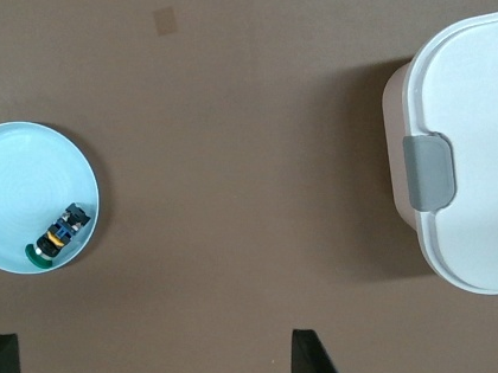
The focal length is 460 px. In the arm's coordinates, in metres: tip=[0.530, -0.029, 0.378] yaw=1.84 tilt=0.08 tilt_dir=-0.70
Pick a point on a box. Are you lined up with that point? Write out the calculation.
Box: at (492, 161)
Spot straight below the gripper: (201, 174)
Offset right in the picture ≈ 0.245 m
Offset up in the picture ≈ 0.032 m
Picture right, in the arm's axes = (cos(yaw), sin(yaw)) = (cos(1.84), sin(1.84)) = (-0.266, 0.964)
Picture up, in the arm's axes = (-sin(yaw), cos(yaw)) = (-0.964, -0.266)
Move = offset right × picture right + offset up × picture up = 0.245 × (-0.266, 0.964) + 0.032 × (-0.964, -0.266) = (-0.096, 0.228) m
New position = tip + move = (0.530, -0.029) + (-0.096, 0.228) = (0.434, 0.199) m
Length of the move = √((-0.096)² + 0.228²) = 0.247 m
Lined up (within 0.02 m)? 0.247 ≥ 0.02, so no
